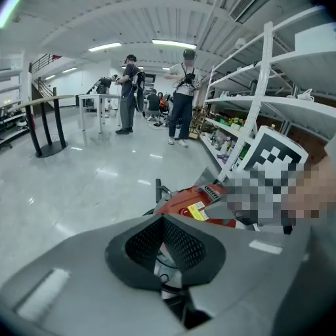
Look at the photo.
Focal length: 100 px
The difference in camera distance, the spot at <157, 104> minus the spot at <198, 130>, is 74.3 cm.
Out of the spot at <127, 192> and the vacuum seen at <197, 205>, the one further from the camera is the spot at <127, 192>.
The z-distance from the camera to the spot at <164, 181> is 98.2 cm.
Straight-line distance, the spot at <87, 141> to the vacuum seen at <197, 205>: 184.7 cm.
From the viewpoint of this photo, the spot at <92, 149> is 116.1 cm away.
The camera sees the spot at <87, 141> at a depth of 132.3 cm.
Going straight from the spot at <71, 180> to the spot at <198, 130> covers 267.9 cm.
